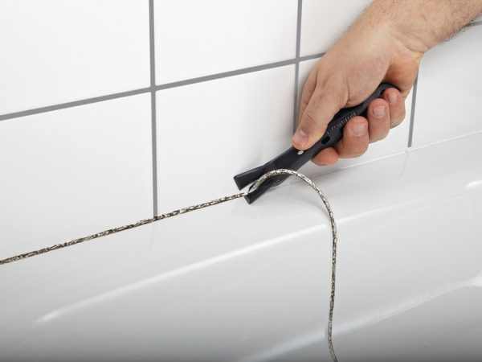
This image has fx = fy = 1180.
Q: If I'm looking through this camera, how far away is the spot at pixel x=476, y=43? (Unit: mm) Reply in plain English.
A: From the viewpoint of this photo, the spot at pixel x=476, y=43 is 1285 millimetres away.
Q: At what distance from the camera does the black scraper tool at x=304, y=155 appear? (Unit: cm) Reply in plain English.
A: Looking through the camera, the black scraper tool at x=304, y=155 is about 115.8 centimetres away.
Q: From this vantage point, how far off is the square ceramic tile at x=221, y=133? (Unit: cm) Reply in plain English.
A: Relative to the camera, the square ceramic tile at x=221, y=133 sits at a depth of 113.9 centimetres.
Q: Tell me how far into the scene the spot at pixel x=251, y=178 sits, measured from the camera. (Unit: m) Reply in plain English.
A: In camera coordinates, the spot at pixel x=251, y=178 has a depth of 1.165 metres.
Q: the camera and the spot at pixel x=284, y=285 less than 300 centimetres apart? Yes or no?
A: yes
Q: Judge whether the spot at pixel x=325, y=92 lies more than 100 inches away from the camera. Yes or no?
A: no
